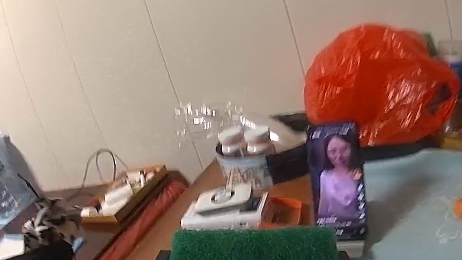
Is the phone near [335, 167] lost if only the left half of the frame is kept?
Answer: yes
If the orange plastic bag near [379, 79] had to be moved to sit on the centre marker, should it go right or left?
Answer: left
